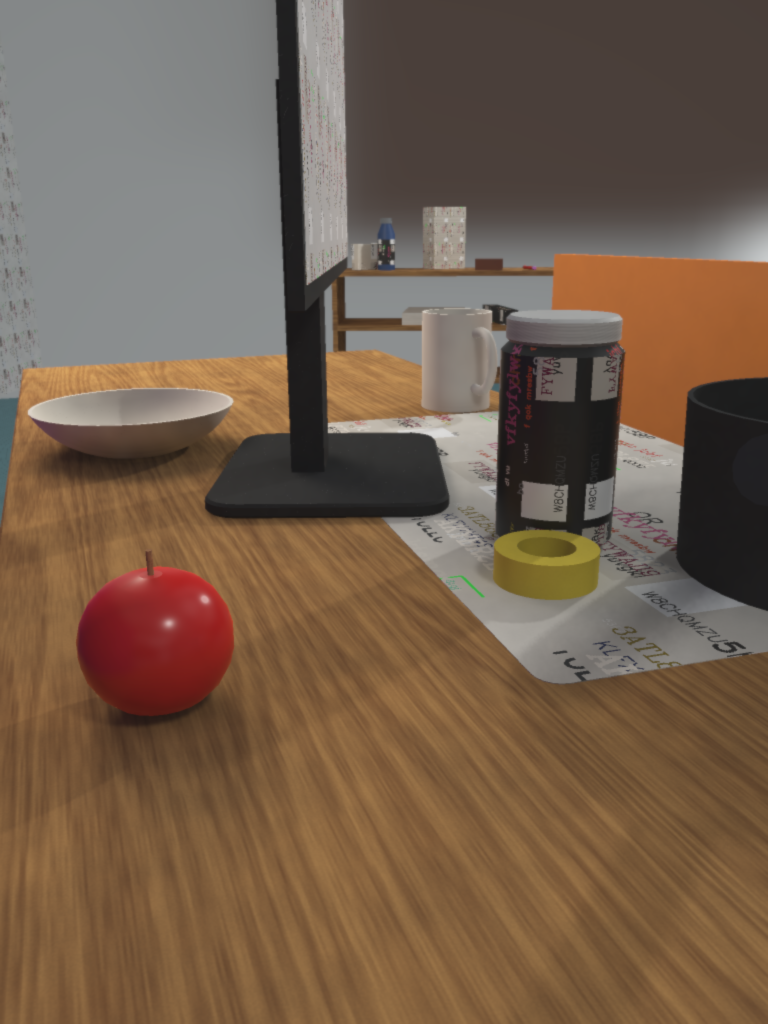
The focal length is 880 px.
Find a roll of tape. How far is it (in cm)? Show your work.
Position in the image: (546, 571)
Opposite edges: (493, 565), (598, 565)
Span in the image = 598 - 493 = 105 px
True span: about 5.5 cm
Depth = focal length * true span / span in the image = 880 * 5.5 / 105 = 46.1 cm
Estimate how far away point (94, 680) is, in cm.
33.1
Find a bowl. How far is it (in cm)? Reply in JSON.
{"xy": [132, 412], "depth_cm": 84.4}
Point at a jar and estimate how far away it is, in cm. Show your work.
Position in the image: (559, 422)
Opposite edges: (498, 421), (618, 430)
Span in the image = sqrt((618 - 498)^2 + (430 - 421)^2) = 120 px
True span: about 6.9 cm
Depth = focal length * true span / span in the image = 880 * 6.9 / 120 = 50.6 cm
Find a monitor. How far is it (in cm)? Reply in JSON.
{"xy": [312, 249], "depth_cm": 44.1}
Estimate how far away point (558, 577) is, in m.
0.452
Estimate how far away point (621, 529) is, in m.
0.562
